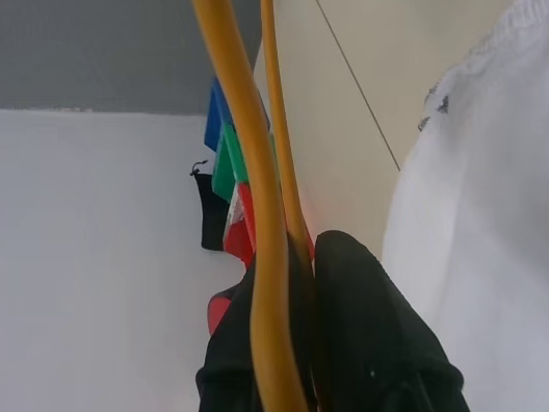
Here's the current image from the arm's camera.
If you measured straight from the spot at pixel column 392, row 211 to the spot at pixel column 118, row 371 with a ruler, what would you get? (Unit: millimeters) Reply in plain English. -> Estimated: 469 mm.
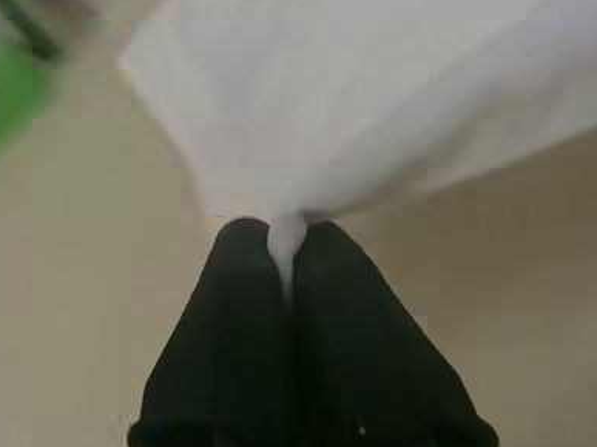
If you measured straight from the spot at pixel column 354, row 338 to the spot at pixel column 317, row 282 with a ruler, what would you get? (Unit: millimeters) Reply in plain English. -> Estimated: 9 mm.
